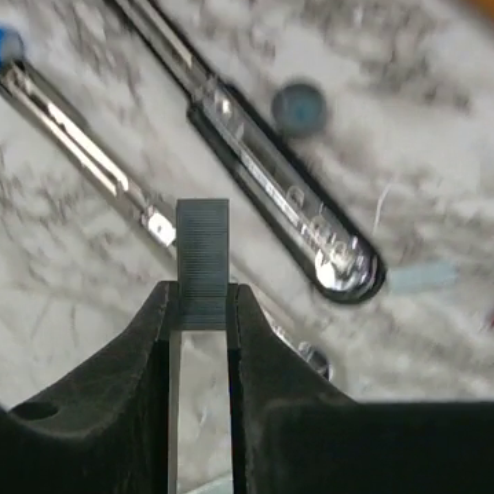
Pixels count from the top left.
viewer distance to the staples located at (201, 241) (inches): 5.7
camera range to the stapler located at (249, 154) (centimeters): 34.1
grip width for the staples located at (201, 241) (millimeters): 12
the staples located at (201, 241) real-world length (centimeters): 3.2
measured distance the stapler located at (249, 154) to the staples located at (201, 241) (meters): 0.200
